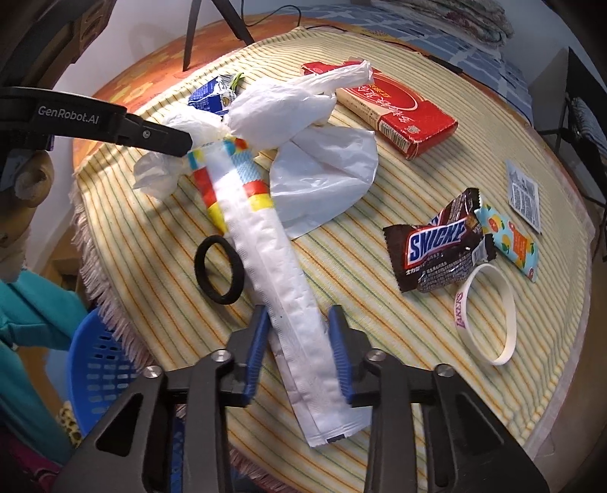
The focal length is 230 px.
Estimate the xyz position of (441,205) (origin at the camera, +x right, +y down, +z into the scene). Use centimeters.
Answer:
(10.5, -3.4, 14.6)

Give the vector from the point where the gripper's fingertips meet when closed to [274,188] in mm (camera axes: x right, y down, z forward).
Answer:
(-15, -74, 6)

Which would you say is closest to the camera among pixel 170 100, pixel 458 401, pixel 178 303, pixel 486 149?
pixel 458 401

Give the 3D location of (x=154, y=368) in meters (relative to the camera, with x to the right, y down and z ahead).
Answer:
(-0.053, 0.043, 0.066)

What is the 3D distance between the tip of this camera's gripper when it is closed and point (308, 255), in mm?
35

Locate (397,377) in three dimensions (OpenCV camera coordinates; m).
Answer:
(0.033, 0.042, 0.065)

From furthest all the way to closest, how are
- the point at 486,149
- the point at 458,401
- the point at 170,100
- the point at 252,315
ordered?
the point at 170,100
the point at 486,149
the point at 252,315
the point at 458,401

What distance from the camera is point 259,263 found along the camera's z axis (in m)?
0.12

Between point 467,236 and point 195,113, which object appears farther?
point 195,113

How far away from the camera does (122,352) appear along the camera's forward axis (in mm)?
124

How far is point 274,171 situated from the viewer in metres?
0.14

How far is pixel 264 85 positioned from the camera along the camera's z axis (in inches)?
4.87

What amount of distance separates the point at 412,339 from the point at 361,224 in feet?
0.26

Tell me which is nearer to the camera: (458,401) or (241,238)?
(458,401)

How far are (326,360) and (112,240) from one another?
18.6cm

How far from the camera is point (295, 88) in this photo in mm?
118

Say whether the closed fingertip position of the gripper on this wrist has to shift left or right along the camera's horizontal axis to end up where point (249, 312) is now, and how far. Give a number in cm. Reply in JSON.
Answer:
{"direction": "left", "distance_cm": 2.9}

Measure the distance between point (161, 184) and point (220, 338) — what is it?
0.11 metres

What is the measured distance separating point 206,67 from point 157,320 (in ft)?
1.12

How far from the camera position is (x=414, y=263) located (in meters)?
0.12

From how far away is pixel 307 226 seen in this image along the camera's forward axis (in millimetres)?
141

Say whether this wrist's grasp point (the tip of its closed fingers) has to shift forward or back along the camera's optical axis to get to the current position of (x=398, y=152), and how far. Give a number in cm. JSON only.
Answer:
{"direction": "forward", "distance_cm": 3.4}

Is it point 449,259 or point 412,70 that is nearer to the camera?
point 449,259

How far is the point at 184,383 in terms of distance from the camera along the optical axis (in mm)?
66

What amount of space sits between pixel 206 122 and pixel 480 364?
0.25 m

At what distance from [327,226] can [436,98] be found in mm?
223

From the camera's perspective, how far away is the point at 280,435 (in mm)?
103
